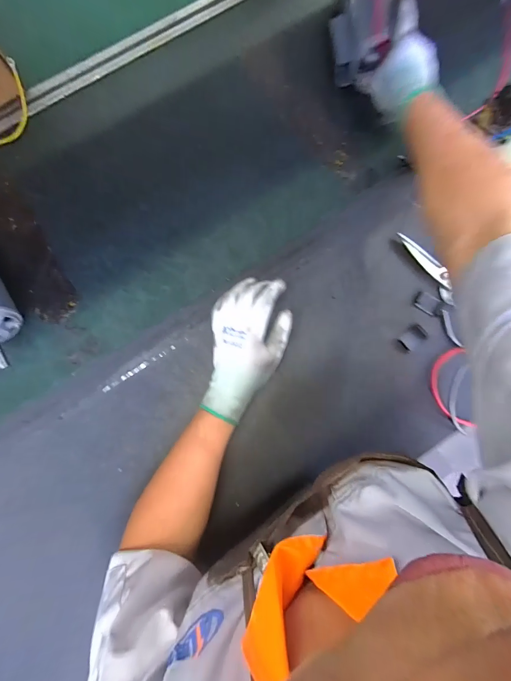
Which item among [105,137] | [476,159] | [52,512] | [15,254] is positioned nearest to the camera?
[476,159]

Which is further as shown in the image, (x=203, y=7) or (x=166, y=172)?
(x=203, y=7)

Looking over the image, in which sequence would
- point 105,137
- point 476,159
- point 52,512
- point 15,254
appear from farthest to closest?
point 105,137 > point 15,254 > point 52,512 > point 476,159

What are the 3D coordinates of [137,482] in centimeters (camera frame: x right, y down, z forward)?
(-15.4, 18.6, 39.5)

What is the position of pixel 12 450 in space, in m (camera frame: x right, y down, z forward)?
(-0.324, 0.147, 0.403)

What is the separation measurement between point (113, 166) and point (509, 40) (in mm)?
702

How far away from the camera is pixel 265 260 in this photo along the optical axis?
44.0 centimetres

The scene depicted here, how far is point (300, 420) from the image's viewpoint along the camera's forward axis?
1.307 feet

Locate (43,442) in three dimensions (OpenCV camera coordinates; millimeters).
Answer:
(-282, 137, 403)

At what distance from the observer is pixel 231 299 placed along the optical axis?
38.6cm

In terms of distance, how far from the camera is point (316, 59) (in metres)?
0.51

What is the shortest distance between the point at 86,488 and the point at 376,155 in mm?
628

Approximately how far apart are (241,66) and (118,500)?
0.69m

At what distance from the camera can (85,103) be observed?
506 millimetres

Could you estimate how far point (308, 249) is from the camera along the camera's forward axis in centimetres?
44.2

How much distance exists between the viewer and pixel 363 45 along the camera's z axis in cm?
43.6

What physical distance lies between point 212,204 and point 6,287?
32.1 cm

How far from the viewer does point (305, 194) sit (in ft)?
1.48

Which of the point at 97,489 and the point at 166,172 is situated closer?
the point at 97,489

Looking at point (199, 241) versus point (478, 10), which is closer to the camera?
point (199, 241)

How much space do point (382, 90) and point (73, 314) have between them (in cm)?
52.4

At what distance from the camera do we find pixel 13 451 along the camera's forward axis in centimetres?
40.2

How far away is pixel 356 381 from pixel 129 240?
385mm
